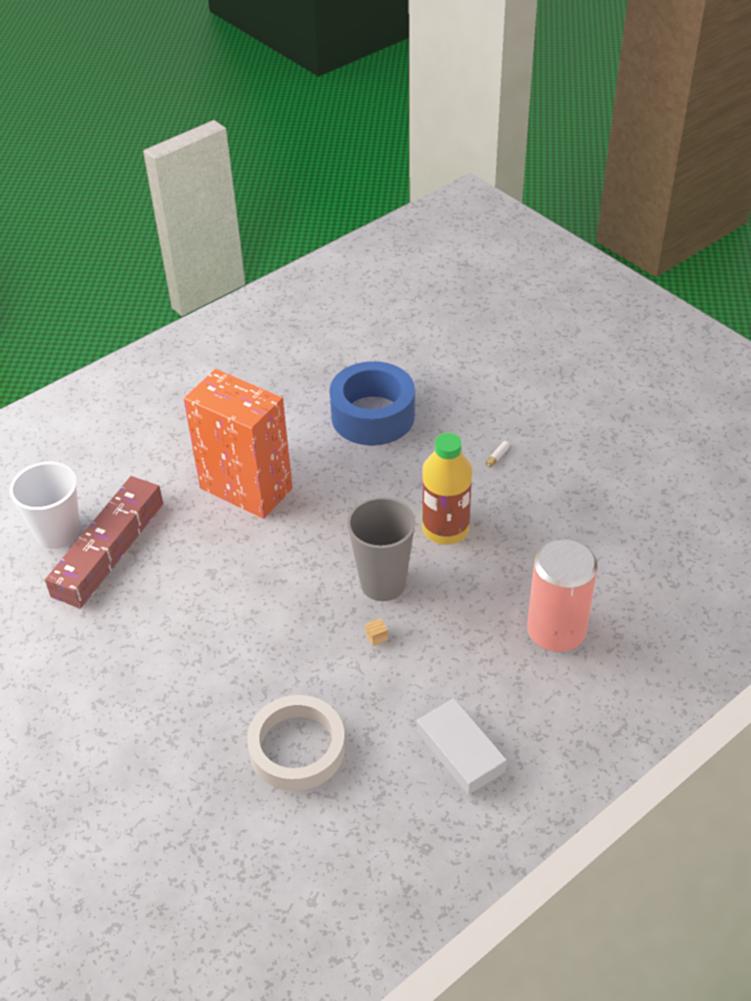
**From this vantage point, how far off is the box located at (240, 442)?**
About 1.43 m.

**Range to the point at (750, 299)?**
About 3.08 m.

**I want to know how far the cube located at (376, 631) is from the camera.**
About 1.37 m.

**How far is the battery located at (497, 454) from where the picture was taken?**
About 1.57 m.

